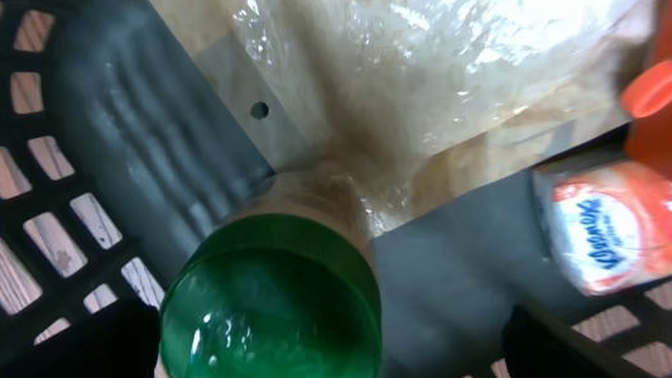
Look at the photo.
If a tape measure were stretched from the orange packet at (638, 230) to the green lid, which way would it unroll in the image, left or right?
Left.
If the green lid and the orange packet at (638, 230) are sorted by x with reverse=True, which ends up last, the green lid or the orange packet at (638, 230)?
The green lid.
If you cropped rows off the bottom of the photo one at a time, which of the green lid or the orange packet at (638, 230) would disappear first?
The green lid.
